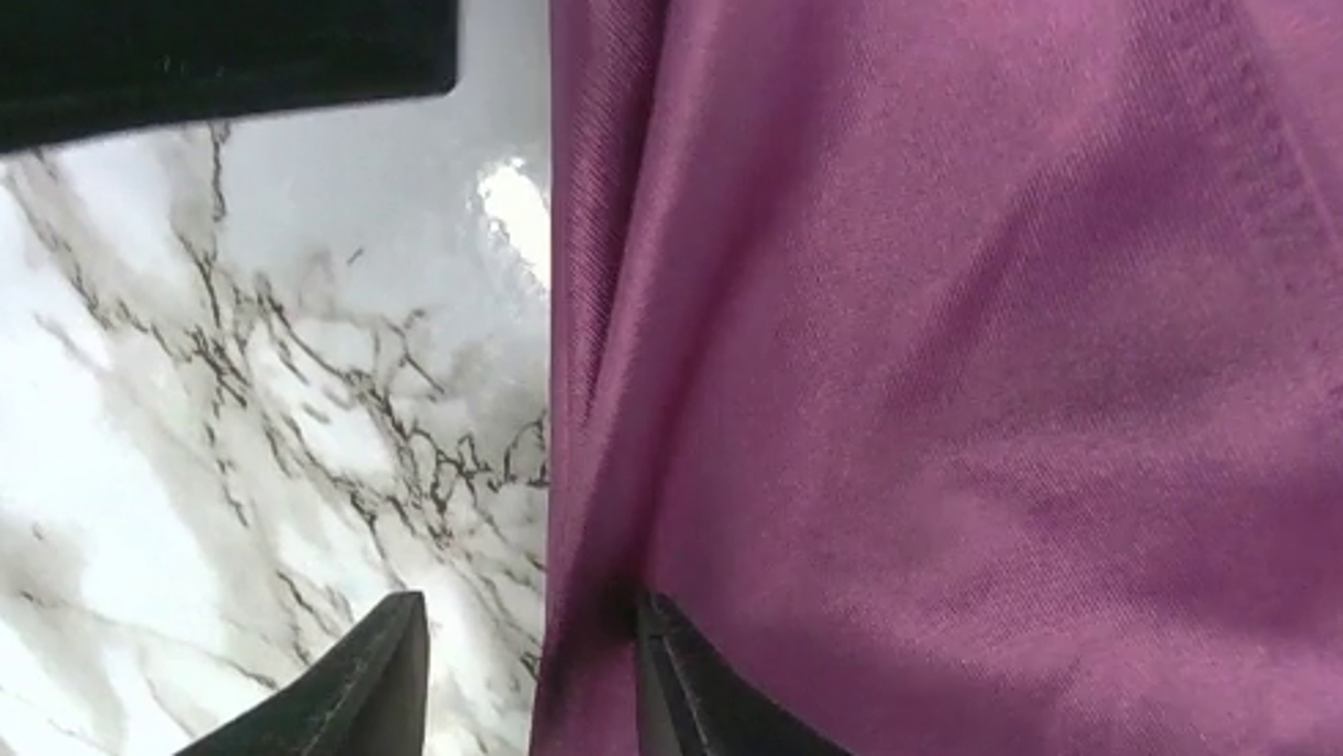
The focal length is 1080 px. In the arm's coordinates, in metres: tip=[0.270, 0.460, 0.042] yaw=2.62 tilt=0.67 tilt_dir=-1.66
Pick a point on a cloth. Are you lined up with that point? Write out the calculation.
Cloth: at (999, 157)
Going straight down, the gripper lands at: (553, 591)
Error right in the image ≈ 0.056 m
Error up in the image ≈ 0.061 m
Image right, in the arm's axes = (cos(yaw), sin(yaw)) = (cos(2.62), sin(2.62)) = (-0.867, 0.498)
Image up, in the arm's axes = (-sin(yaw), cos(yaw)) = (-0.498, -0.867)
Move = error right × image right + error up × image up = 0.056 × (-0.867, 0.498) + 0.061 × (-0.498, -0.867) = (-0.079, -0.025) m
Target = tip + move = (0.270, 0.460) + (-0.079, -0.025) = (0.191, 0.435) m
Length of the move = √((-0.079)² + (-0.025)²) = 0.083 m
Lined up (within 0.02 m)? 0.083 ≥ 0.02, so no
